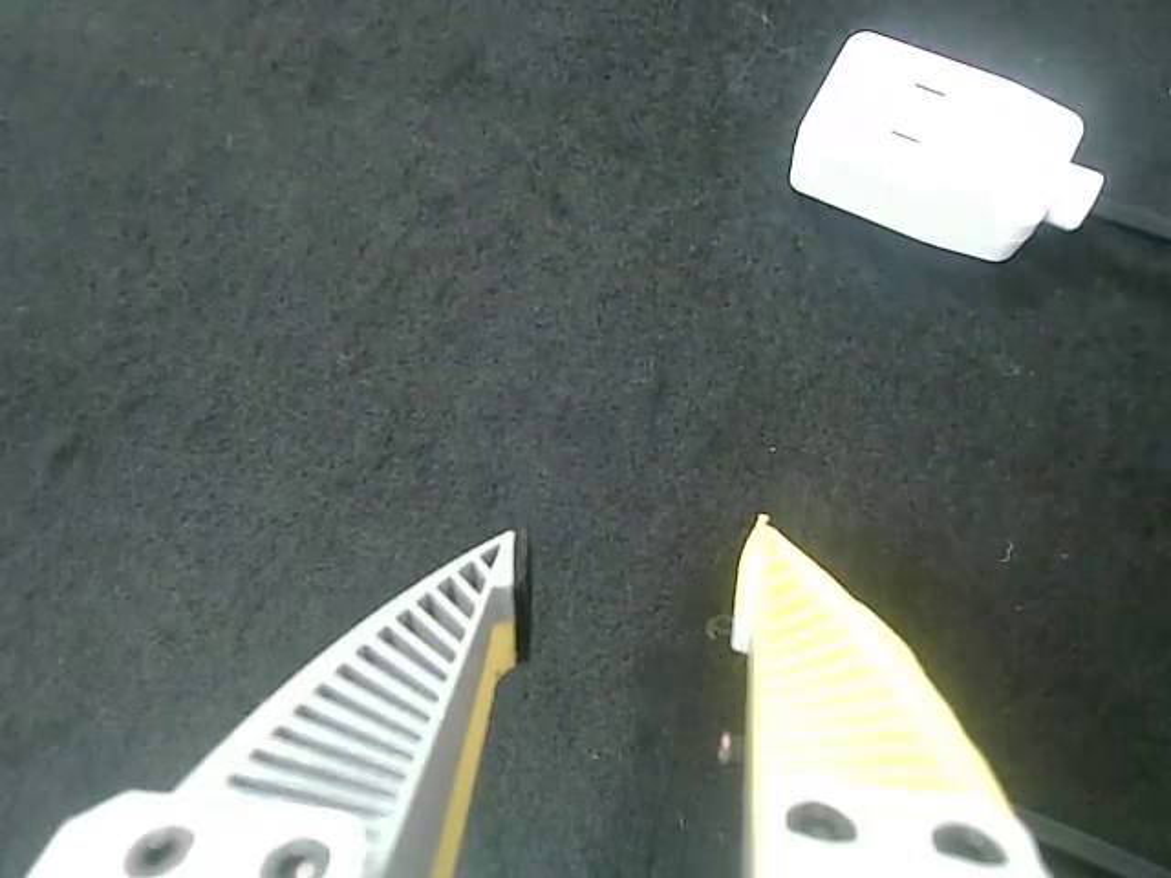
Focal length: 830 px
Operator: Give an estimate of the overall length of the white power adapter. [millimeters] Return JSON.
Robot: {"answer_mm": 56}
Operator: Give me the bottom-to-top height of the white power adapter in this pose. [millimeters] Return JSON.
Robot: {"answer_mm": 21}
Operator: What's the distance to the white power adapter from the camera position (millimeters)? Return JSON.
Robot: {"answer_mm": 161}
